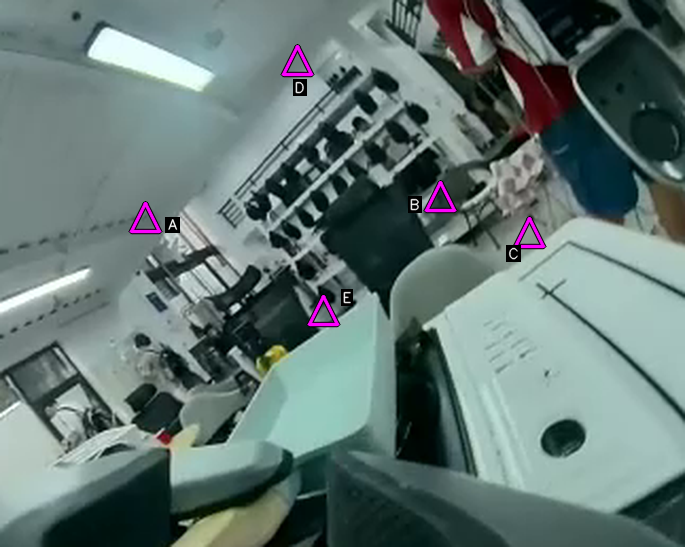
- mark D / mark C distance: 2.8 metres
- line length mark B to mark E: 1.5 metres
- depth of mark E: 3.1 metres
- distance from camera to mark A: 3.6 metres
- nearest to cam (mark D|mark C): mark C
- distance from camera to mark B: 2.7 metres
